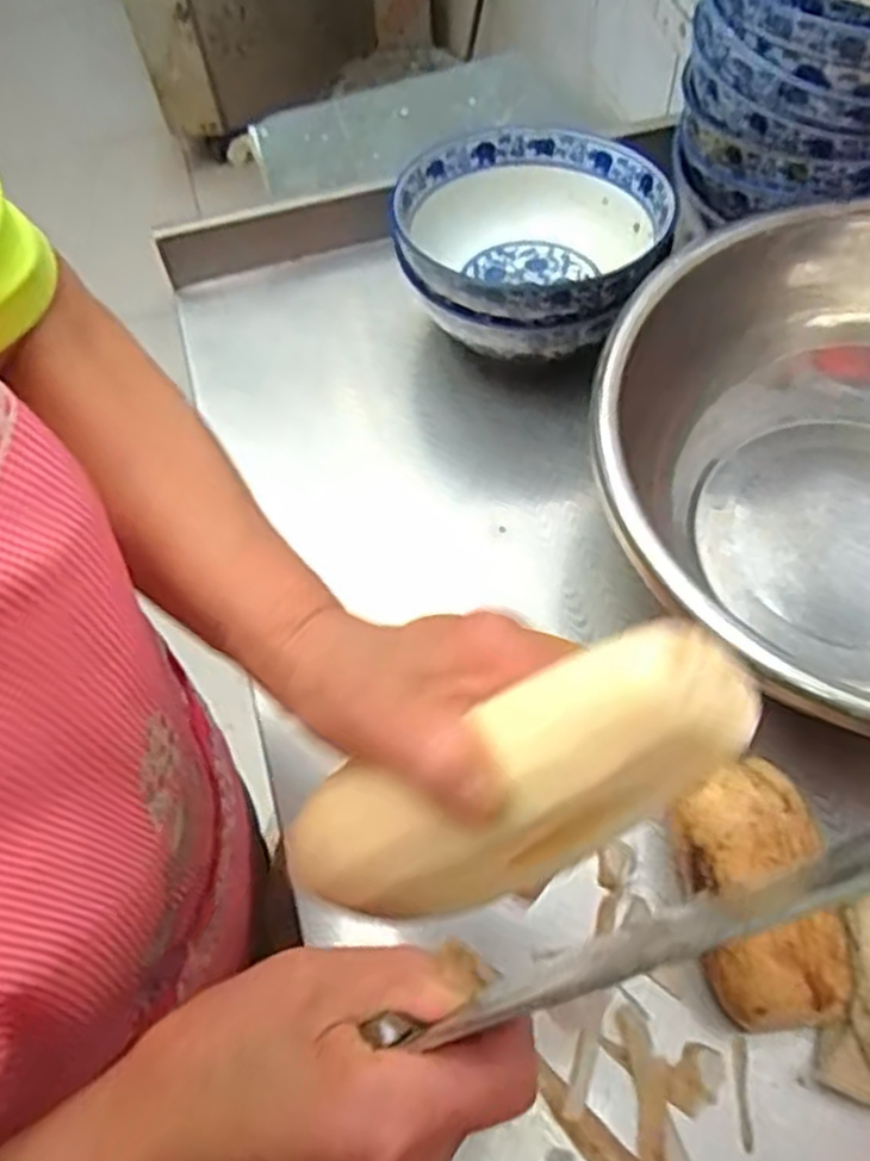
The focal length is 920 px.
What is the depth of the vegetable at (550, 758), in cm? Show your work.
Edges: (305, 891), (750, 673)
Real span ≈ 15.6 cm
Apparent span = √((750 − 305)² + (891 − 673)²) = 496 px
Depth = focal length × real span / apparent span = 920 × 15.6 / 496 = 28.9 cm
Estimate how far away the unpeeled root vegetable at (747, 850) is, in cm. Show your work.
Edges: (731, 765), (793, 1029)
Real span ≈ 14.2 cm
Apparent span = √((793 − 731)² + (1029 − 765)²) = 271 px
Depth = focal length × real span / apparent span = 920 × 14.2 / 271 = 48.2 cm
